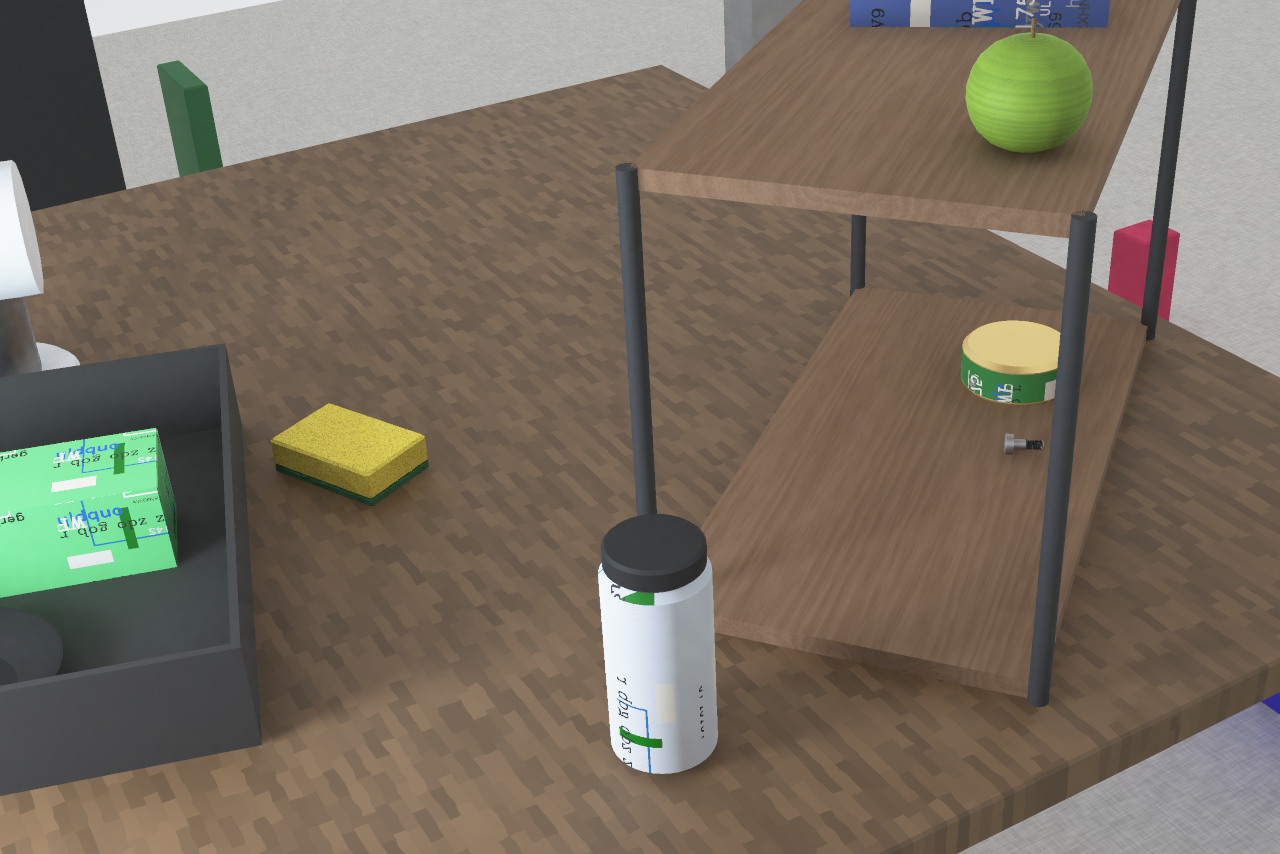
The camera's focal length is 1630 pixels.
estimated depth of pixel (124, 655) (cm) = 106.8
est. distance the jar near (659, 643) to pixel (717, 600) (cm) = 18.0
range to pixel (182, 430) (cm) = 131.1
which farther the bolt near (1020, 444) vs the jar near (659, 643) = bolt
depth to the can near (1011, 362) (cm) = 125.2
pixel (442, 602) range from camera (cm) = 110.5
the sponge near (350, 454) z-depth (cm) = 122.2
